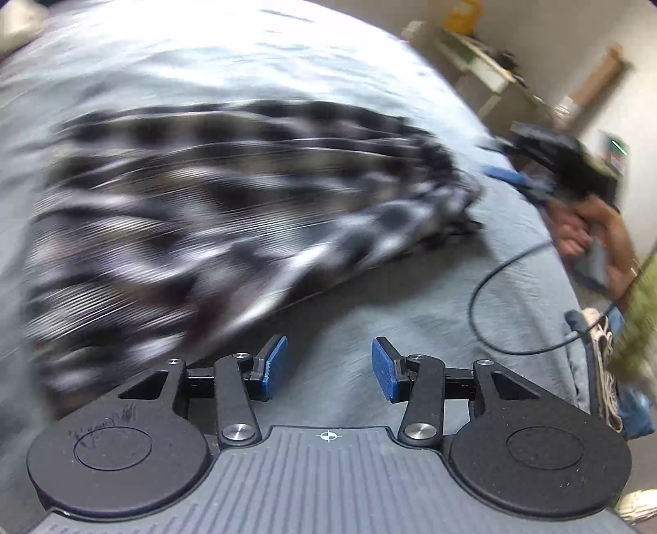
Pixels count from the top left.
Find the depth of pixel <247, 369>. Roughly is fine. Use a full sentence. Answer: Judging by eye, pixel <247, 369> is 103mm from the camera.
Find the depth of pixel <273, 293>. Roughly is fine. Use a full sentence. Answer: Judging by eye, pixel <273, 293> is 208mm from the camera.
Find the depth of pixel <152, 360>. Roughly is fine. Use a full sentence. Answer: Judging by eye, pixel <152, 360> is 157mm from the camera.
